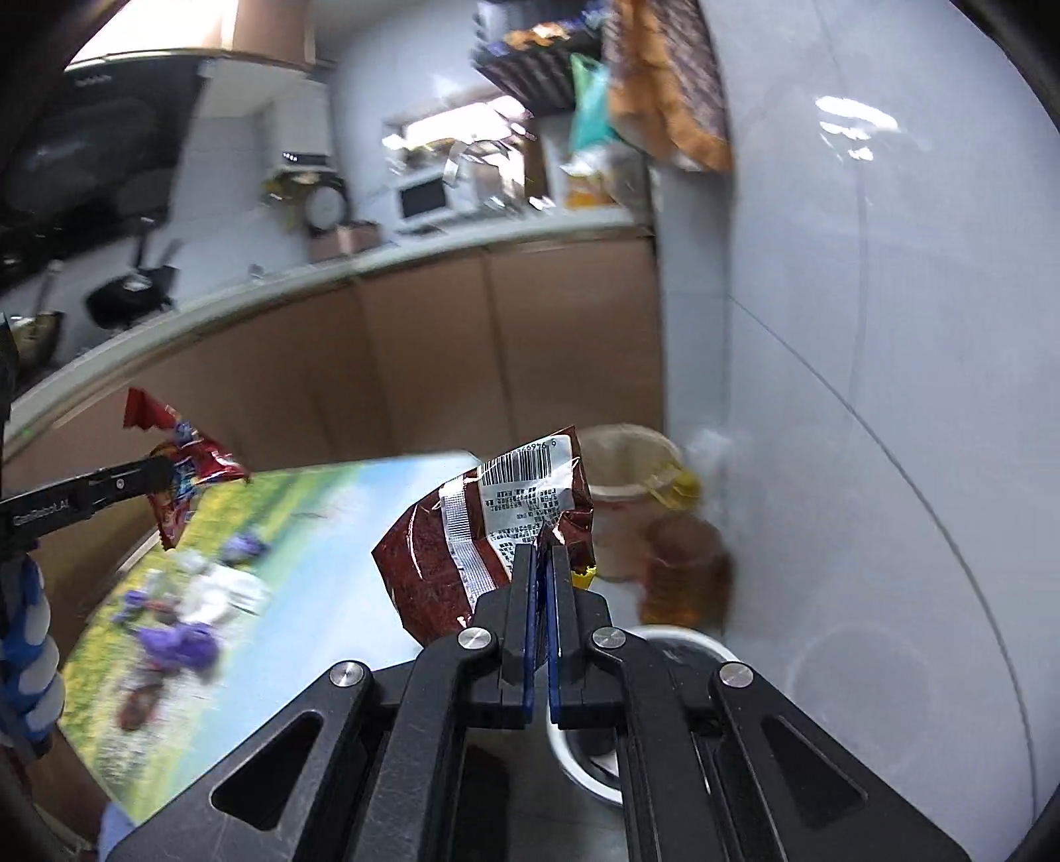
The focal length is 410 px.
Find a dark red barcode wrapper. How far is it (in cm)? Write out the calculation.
Location: (447, 552)
Opposite edges: (386, 586), (589, 492)
Size in pixels = sqrt((589 - 386)^2 + (586 - 492)^2) = 224 px
Actual size: about 8.7 cm
Distance from the camera = focal length * actual size / size in pixels = 410 * 8.7 / 224 = 15.9 cm
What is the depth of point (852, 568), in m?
0.236
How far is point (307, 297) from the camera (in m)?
0.951
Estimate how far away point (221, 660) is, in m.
0.273
